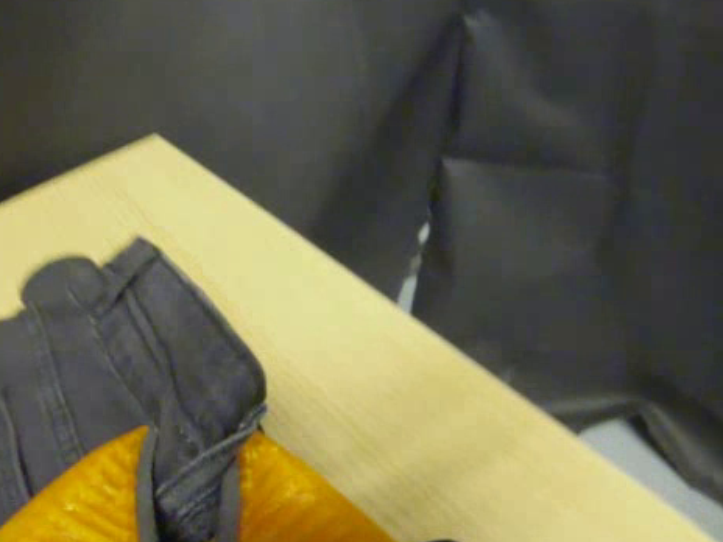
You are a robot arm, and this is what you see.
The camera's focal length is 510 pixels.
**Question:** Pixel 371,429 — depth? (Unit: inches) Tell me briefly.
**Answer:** The range from the camera to pixel 371,429 is 6.8 in.

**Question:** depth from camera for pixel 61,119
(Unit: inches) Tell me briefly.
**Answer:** Looking through the camera, pixel 61,119 is about 11.5 in away.

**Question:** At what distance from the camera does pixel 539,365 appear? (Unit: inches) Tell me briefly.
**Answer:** Relative to the camera, pixel 539,365 sits at a depth of 34.2 in.

